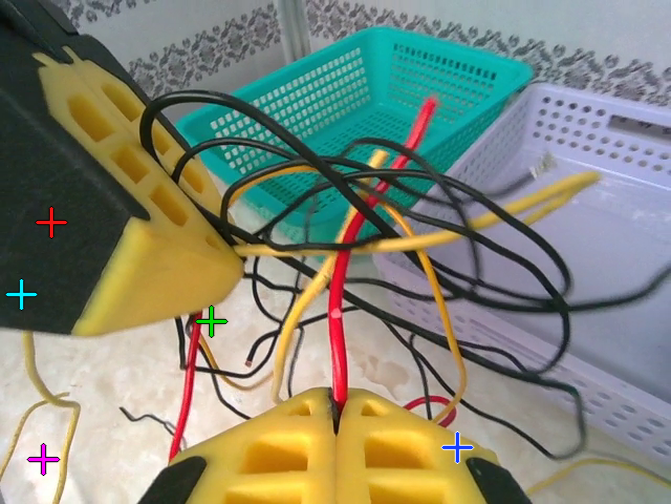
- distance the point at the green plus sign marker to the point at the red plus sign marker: 346mm
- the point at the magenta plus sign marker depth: 335mm
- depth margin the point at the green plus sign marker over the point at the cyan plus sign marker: 325mm
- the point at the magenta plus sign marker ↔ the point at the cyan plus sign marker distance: 344mm
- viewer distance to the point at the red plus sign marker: 79mm
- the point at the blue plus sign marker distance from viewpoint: 66mm
